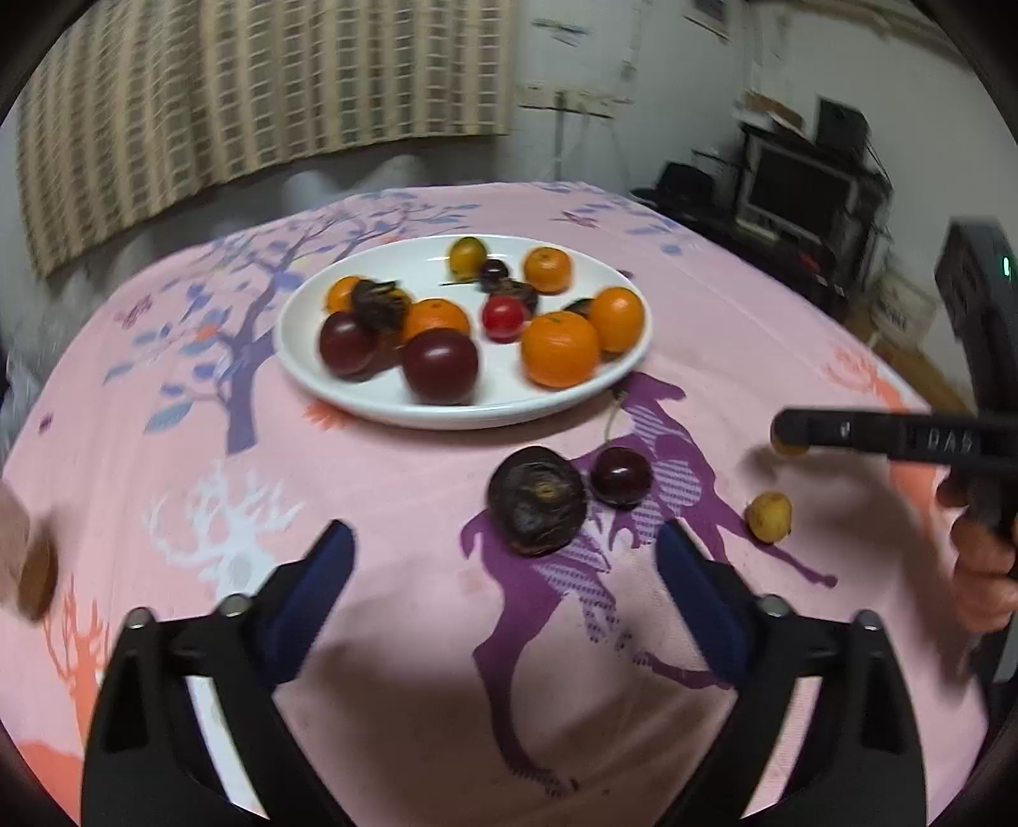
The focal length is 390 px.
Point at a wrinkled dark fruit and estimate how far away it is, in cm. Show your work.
Position in the image: (535, 492)
Edges: (504, 460), (569, 541)
Apparent size = sqrt((569 - 504)^2 + (541 - 460)^2) = 104 px
Real size ≈ 4.4 cm
Depth = focal length * real size / apparent size = 390 * 4.4 / 104 = 16.5 cm
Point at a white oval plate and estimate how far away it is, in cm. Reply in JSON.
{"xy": [507, 386], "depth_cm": 22.5}
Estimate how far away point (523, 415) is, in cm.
17.7
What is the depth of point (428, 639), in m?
0.130
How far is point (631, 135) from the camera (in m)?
1.049
